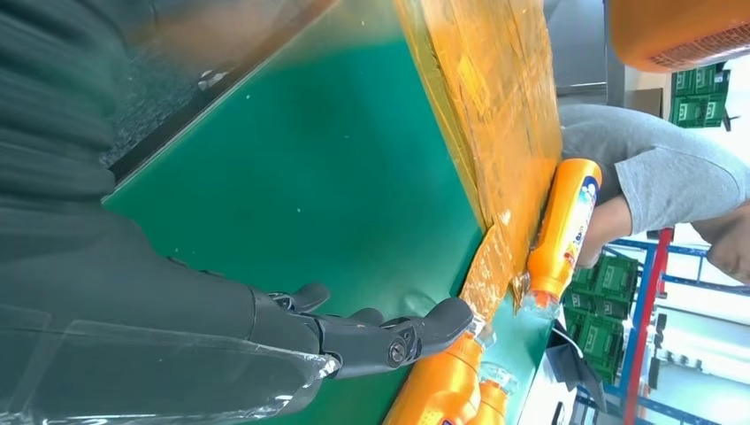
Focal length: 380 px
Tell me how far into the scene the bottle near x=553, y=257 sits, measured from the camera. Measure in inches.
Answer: Approx. 23.8 in
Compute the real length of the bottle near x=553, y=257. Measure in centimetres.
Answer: Approx. 27.9 cm
